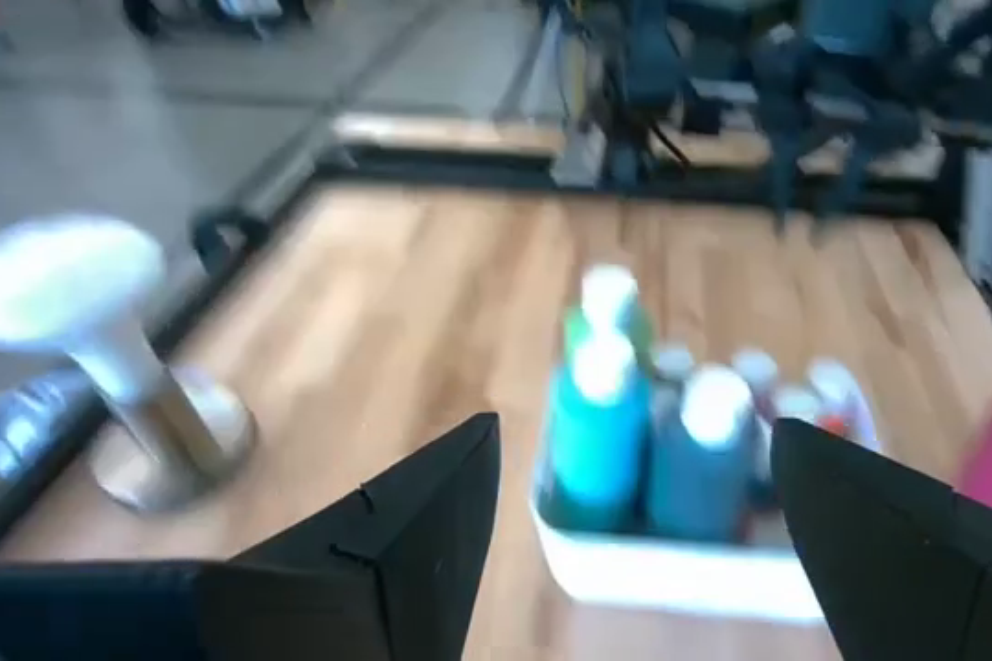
Input: From the tips of the fingers, how far is it to the white tray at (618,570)? (Unit: centimeters)
Output: 23 centimetres.
Input: What's the fingertip-to-target distance if the target is the teal bottle at (601,386)? (Unit: centimeters)
Output: 16 centimetres.
